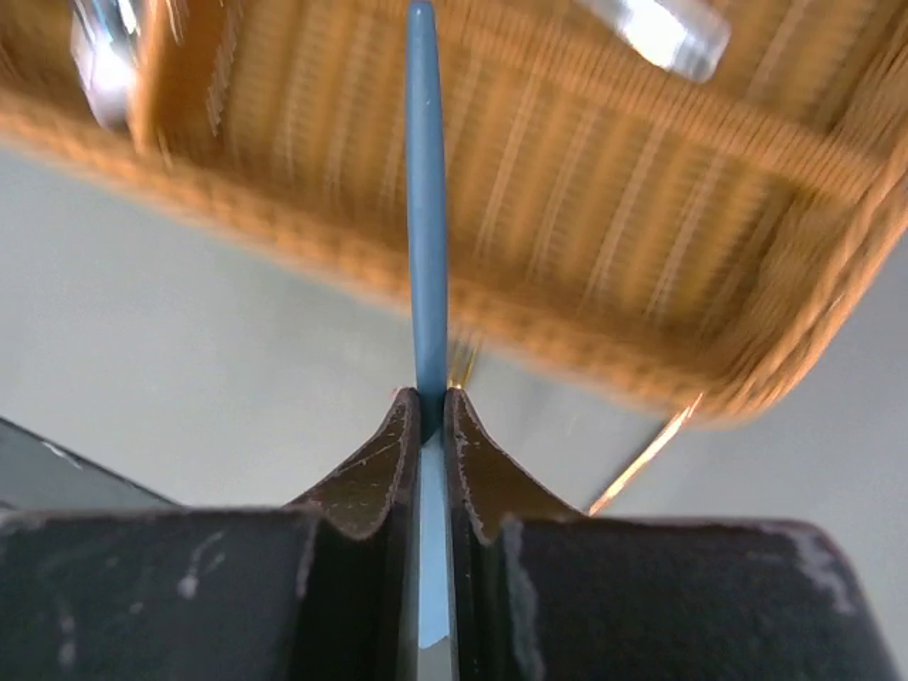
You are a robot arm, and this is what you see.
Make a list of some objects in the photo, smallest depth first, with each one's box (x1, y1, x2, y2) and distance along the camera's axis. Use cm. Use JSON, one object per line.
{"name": "clear plastic object", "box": [579, 0, 731, 82], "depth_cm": 22.8}
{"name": "clear plastic object", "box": [71, 0, 143, 128], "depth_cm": 23.9}
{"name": "brown wicker tray", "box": [0, 0, 908, 417], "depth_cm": 25.3}
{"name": "copper metal stick", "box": [587, 394, 702, 516], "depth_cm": 28.5}

